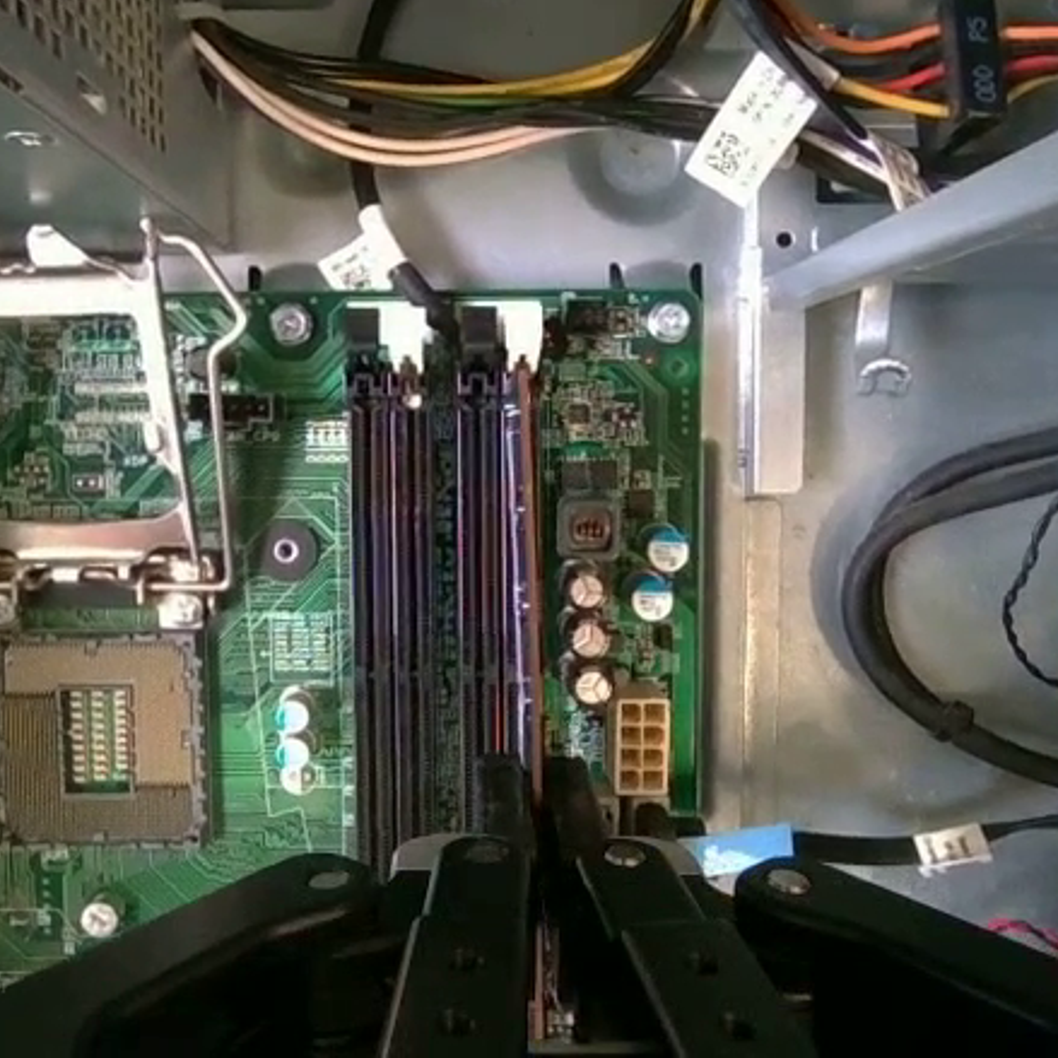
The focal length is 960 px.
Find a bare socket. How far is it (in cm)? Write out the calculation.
Pixel: (109, 733)
Edge pixels: (98, 642), (98, 839)
Size in pixels = 839 - 642 = 197 px
Real size ≈ 3.9 cm
Depth = focal length × real size / size in pixels = 960 × 3.9 / 197 = 19.0 cm
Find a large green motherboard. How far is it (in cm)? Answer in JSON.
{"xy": [278, 700], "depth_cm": 18.5}
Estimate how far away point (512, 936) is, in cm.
9.5
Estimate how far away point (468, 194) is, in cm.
18.8
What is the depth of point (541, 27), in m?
0.186
